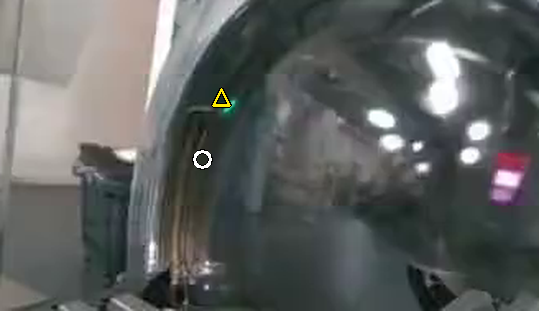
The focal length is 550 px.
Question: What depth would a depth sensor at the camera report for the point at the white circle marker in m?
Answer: approx. 0.53m

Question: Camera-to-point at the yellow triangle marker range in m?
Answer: approx. 0.51m

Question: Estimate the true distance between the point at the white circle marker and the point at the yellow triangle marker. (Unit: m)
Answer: approx. 0.06m

